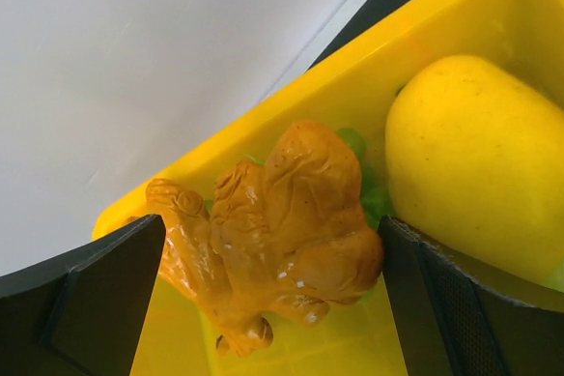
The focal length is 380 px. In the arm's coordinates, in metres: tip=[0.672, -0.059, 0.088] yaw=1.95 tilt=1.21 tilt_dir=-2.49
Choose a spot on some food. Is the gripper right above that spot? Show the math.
Food: pixel (286, 245)
Going straight down, the gripper lands at: (268, 228)
Gap right in the image ≈ 0.014 m
Gap up in the image ≈ -0.008 m
Image right, in the arm's axes = (cos(yaw), sin(yaw)) = (cos(1.95), sin(1.95)) = (-0.370, 0.929)
Image up, in the arm's axes = (-sin(yaw), cos(yaw)) = (-0.929, -0.370)
Move = gap right × image right + gap up × image up = 0.014 × (-0.370, 0.929) + (-0.008) × (-0.929, -0.370) = (0.002, 0.016) m
Goal = tip + move = (0.672, -0.059) + (0.002, 0.016) = (0.674, -0.043) m
Length of the move = √(0.002² + 0.016²) = 0.016 m
Lined up (within 0.02 m)? 0.016 < 0.02, so yes
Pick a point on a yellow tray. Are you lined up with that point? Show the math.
Yellow tray: pixel (509, 9)
Going straight down, the gripper lands at: (268, 228)
Gap right in the image ≈ 0.089 m
Gap up in the image ≈ 0.068 m
Image right, in the arm's axes = (cos(yaw), sin(yaw)) = (cos(1.95), sin(1.95)) = (-0.370, 0.929)
Image up, in the arm's axes = (-sin(yaw), cos(yaw)) = (-0.929, -0.370)
Move = gap right × image right + gap up × image up = 0.089 × (-0.370, 0.929) + 0.068 × (-0.929, -0.370) = (-0.096, 0.058) m
Goal = tip + move = (0.672, -0.059) + (-0.096, 0.058) = (0.576, -0.001) m
Length of the move = √((-0.096)² + 0.058²) = 0.112 m
Lined up (within 0.02 m)? 0.112 ≥ 0.02, so no
